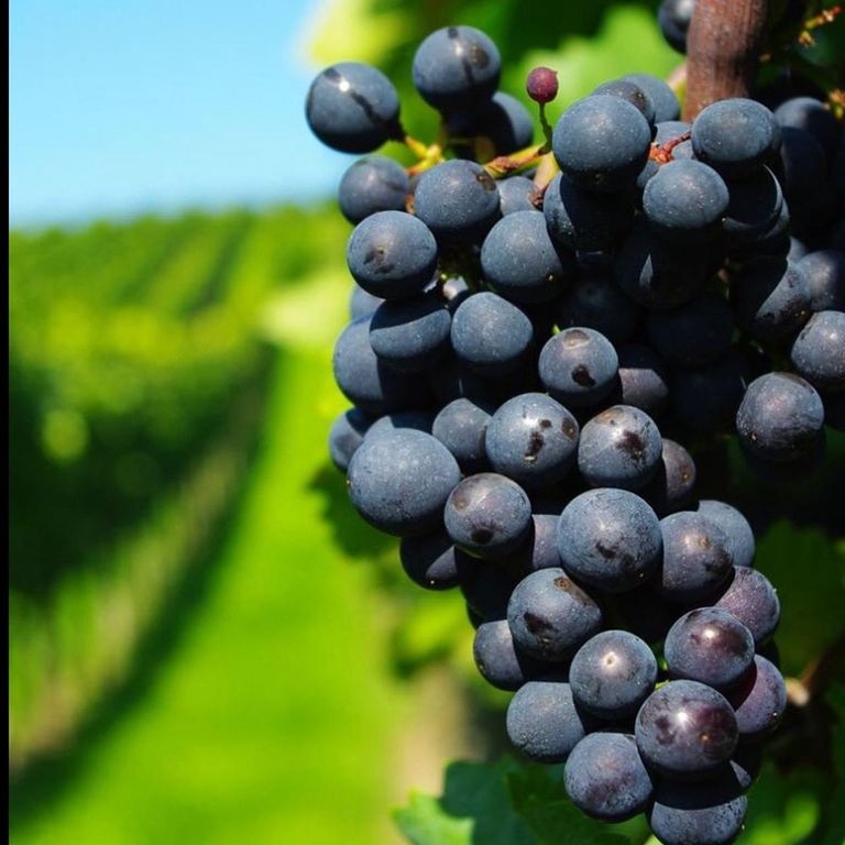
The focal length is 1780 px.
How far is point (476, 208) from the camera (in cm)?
25.5
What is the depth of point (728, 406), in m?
0.256
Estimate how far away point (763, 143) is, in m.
0.242
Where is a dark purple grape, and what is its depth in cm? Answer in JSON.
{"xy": [402, 482], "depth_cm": 25.3}
